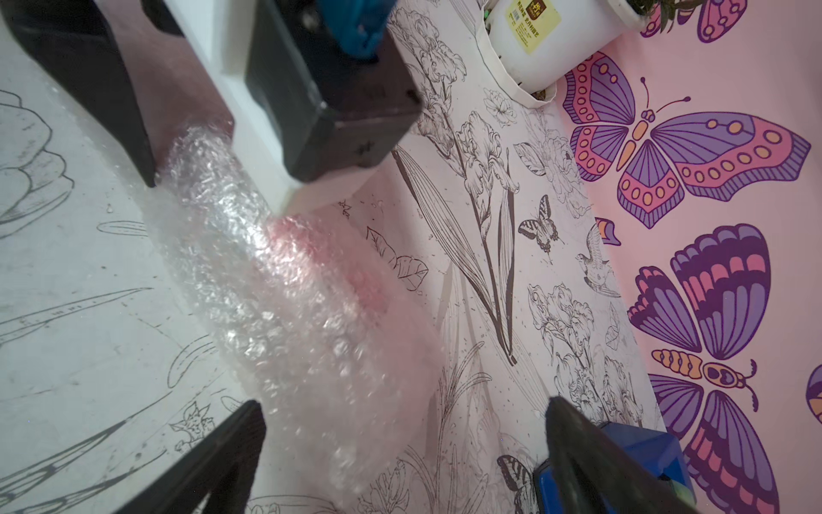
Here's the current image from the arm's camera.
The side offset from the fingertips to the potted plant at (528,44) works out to 15.8 cm right.
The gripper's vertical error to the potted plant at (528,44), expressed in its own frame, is 14.7 cm up.
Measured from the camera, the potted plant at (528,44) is 37.5 cm away.
